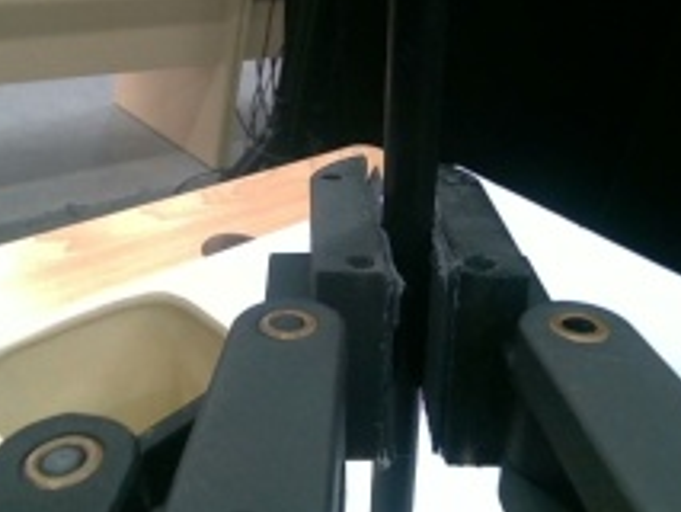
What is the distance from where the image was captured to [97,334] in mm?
212

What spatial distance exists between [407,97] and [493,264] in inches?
0.89

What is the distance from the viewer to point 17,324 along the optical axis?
1.246 ft

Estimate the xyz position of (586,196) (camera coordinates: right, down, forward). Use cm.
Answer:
(43.9, -10.7, 125.0)

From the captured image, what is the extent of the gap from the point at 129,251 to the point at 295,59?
1153 millimetres

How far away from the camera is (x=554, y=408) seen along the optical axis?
0.223 ft

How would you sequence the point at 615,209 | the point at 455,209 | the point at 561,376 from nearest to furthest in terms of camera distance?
the point at 561,376
the point at 455,209
the point at 615,209

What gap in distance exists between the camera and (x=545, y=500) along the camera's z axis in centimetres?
7.7

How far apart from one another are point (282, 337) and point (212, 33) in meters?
1.91

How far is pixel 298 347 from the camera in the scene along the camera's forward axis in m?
0.07

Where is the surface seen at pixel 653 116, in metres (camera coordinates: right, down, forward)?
(0.512, -0.229, 1.136)

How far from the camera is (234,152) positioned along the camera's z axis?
6.849ft

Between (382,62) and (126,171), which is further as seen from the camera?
(126,171)

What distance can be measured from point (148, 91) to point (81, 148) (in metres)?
0.31

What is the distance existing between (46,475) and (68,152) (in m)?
2.16

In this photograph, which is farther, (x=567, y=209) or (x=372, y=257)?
(x=567, y=209)

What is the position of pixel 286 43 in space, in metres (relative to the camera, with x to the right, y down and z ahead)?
(-0.124, -0.482, 1.540)

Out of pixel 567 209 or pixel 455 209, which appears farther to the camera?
pixel 567 209

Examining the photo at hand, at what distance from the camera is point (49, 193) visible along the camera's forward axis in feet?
6.01

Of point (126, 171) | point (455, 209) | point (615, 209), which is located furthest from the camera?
point (126, 171)

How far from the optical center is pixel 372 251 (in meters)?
0.09

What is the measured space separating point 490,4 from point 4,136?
5.018ft

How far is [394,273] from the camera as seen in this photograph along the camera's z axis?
3.46 inches
